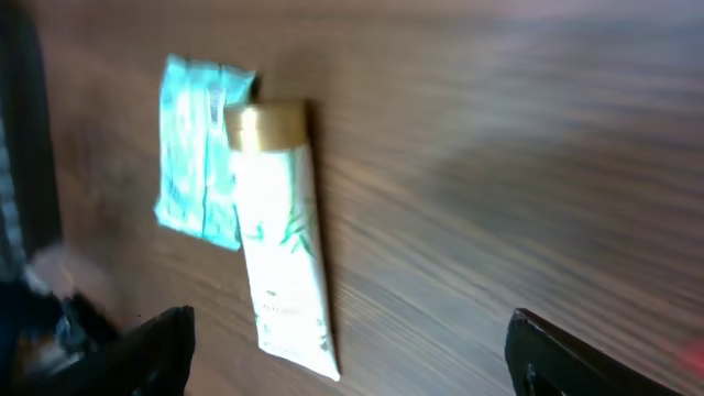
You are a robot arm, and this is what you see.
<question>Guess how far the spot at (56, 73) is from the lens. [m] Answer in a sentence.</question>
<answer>Seen from the camera, the spot at (56, 73) lies at a depth of 0.393 meters.</answer>
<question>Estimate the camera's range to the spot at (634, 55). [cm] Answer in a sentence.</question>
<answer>The range from the camera to the spot at (634, 55) is 14.2 centimeters.</answer>
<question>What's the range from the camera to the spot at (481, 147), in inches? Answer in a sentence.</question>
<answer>In camera coordinates, the spot at (481, 147) has a depth of 7.2 inches.</answer>
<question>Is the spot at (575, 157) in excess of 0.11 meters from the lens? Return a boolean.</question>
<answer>true</answer>
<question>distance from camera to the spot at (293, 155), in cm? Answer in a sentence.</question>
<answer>Seen from the camera, the spot at (293, 155) lies at a depth of 21.5 centimeters.</answer>
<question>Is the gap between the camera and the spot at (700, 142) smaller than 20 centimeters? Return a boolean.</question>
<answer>true</answer>
